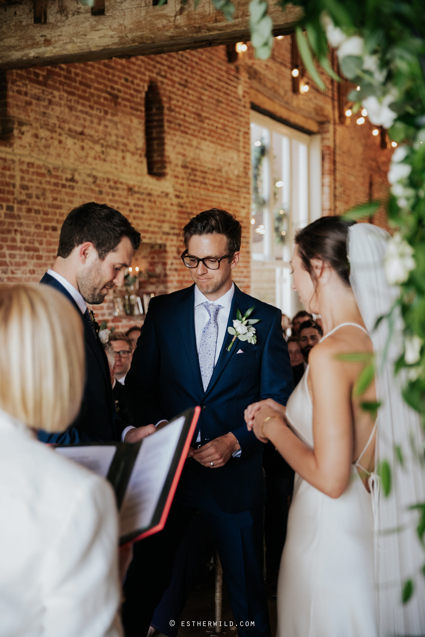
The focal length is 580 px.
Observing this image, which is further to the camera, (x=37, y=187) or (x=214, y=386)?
(x=37, y=187)

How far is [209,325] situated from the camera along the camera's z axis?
2.77 m

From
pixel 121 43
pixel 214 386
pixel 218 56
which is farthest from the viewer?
pixel 218 56

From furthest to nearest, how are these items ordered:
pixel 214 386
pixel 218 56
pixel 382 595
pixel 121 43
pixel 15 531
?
pixel 218 56
pixel 121 43
pixel 214 386
pixel 382 595
pixel 15 531

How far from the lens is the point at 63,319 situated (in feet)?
4.00

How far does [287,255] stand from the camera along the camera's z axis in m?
12.0

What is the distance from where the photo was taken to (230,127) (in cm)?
881

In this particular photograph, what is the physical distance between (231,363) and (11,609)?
1668 mm

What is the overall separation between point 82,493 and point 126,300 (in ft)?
19.8

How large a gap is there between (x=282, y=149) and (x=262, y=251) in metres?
2.24

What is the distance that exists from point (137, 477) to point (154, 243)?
621cm

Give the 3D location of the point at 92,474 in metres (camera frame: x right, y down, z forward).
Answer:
(-0.24, 0.31, 1.14)

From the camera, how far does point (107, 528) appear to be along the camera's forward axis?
1.14 m

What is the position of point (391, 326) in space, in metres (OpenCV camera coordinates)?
(0.29, 0.01, 0.93)

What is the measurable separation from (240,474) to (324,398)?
112 centimetres

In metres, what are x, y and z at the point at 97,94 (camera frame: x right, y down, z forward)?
(-1.27, -2.48, 6.39)

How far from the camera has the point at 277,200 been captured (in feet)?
38.8

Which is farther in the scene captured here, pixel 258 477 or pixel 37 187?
pixel 37 187

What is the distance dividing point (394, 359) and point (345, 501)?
71 cm

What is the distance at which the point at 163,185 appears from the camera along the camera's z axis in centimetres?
743

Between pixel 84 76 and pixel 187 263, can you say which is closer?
pixel 187 263

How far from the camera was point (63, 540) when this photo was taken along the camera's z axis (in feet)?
3.50

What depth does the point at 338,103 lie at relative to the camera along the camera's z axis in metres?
12.4
